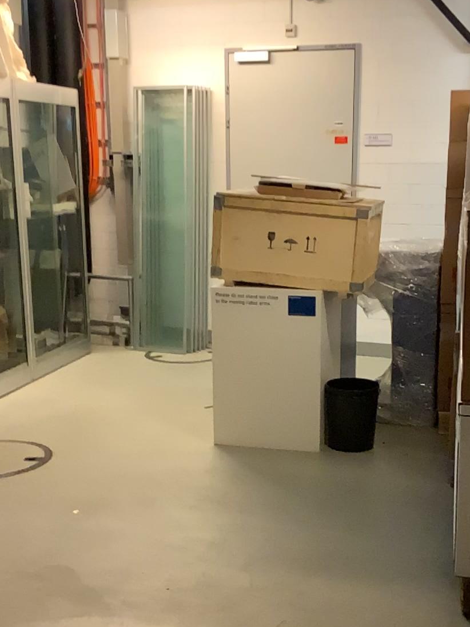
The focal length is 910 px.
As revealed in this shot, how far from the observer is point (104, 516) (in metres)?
3.98

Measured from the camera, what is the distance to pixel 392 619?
303 centimetres

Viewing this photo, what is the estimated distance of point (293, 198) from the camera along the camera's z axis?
484 cm

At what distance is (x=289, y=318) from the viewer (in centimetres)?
481

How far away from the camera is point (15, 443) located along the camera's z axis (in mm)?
4977

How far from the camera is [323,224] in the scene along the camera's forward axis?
15.7 ft

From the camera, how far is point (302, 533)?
3.76 metres

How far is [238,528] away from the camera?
3.82m

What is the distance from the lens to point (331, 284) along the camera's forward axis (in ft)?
15.7
